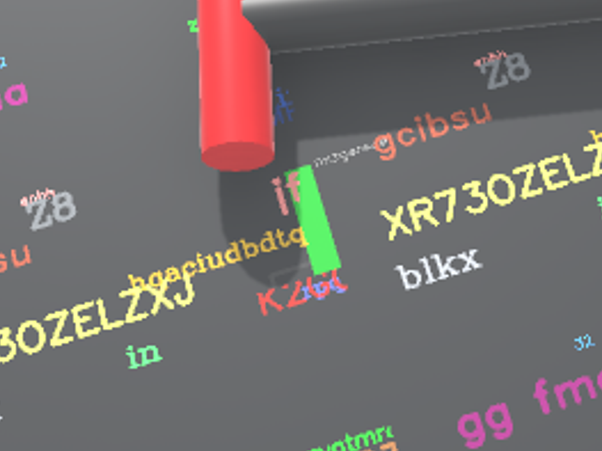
estimated depth of the surface at (x=479, y=14)	59.3 cm
the surface at (x=88, y=266) observed depth	60.1 cm
depth at the surface at (x=246, y=113)	58.6 cm
the surface at (x=555, y=21) depth value	59.6 cm
the surface at (x=298, y=355) camera range	57.7 cm
the surface at (x=330, y=42) distance from lens	60.4 cm
